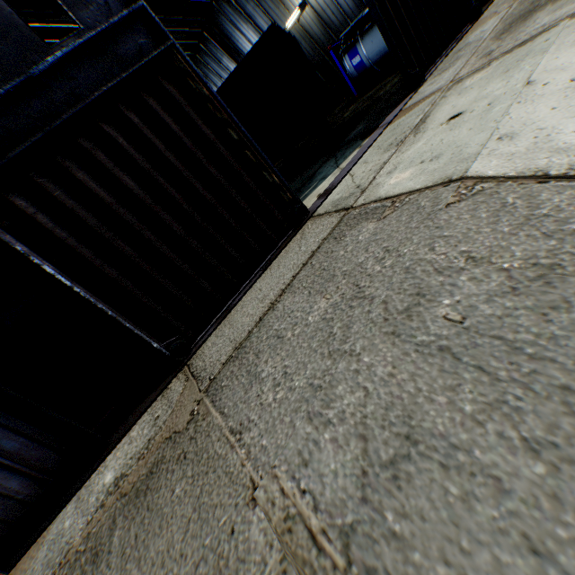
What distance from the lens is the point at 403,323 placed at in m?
2.90

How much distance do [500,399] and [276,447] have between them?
1941mm

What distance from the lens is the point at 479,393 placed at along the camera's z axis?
85.9 inches

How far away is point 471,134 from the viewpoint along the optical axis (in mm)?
4543

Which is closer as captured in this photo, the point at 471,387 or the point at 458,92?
the point at 471,387

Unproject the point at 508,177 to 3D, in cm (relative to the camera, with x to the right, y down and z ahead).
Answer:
(268, -133, 348)

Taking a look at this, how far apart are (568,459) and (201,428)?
144 inches

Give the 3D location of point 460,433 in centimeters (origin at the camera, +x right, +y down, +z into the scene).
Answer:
(125, 106, 208)

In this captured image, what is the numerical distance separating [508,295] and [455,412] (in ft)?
3.83

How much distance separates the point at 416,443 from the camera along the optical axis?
7.16ft

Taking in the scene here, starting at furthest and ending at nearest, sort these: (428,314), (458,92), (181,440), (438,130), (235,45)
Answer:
(235,45) > (458,92) > (438,130) > (181,440) > (428,314)

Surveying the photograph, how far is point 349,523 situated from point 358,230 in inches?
154

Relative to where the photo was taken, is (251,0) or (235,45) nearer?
(251,0)

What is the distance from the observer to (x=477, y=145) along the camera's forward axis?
165 inches

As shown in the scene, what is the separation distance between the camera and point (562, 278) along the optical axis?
2391 mm

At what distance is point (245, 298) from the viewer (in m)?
6.20

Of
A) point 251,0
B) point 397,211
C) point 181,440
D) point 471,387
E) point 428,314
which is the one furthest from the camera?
point 251,0

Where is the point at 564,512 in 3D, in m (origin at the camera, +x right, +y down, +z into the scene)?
(1.55, 1.26, 1.61)

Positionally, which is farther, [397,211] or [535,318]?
[397,211]

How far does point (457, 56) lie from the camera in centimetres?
842

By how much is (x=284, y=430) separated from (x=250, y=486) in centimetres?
56

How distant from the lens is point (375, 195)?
540cm

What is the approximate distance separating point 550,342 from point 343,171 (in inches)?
266
